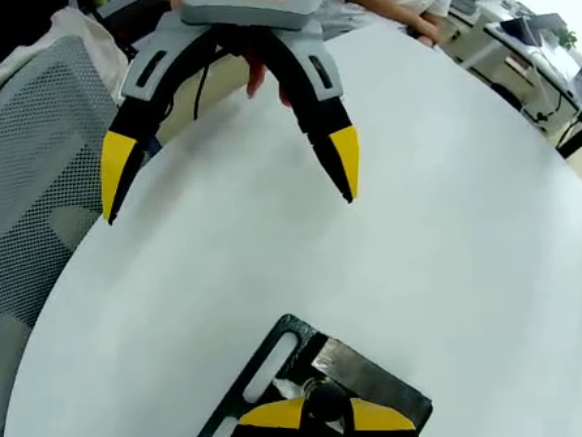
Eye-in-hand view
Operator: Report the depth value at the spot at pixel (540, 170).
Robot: Roughly 11.7 in.
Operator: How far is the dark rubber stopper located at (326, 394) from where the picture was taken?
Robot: Roughly 4.2 in.
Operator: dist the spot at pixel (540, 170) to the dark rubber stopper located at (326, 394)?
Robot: Roughly 17.7 in.
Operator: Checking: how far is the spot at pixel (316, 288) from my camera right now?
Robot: Roughly 7.7 in.
